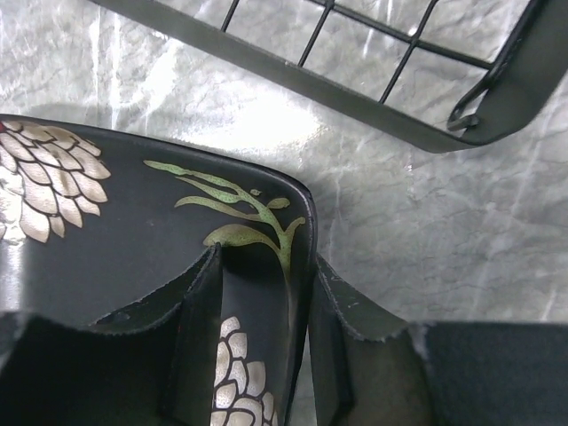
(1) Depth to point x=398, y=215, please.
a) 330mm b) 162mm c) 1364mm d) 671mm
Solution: b)
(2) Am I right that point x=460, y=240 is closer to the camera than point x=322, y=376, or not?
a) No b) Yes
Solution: a)
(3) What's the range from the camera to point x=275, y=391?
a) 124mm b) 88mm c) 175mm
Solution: c)
